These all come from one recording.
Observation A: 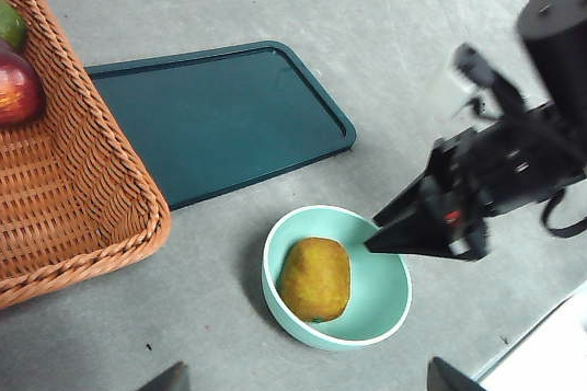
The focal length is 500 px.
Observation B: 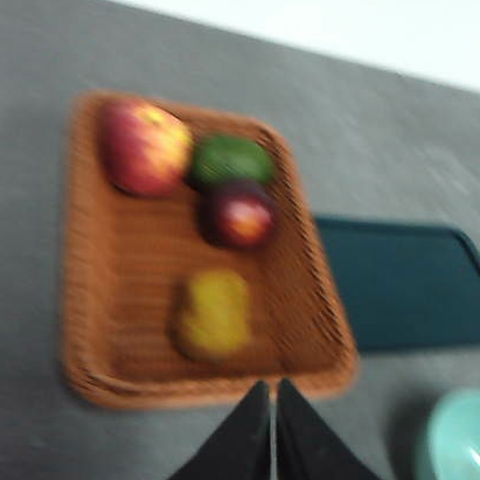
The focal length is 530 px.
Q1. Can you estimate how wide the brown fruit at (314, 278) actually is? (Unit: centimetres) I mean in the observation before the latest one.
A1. Approximately 5.5cm.

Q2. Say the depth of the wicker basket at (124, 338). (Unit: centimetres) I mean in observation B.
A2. Approximately 37.9cm.

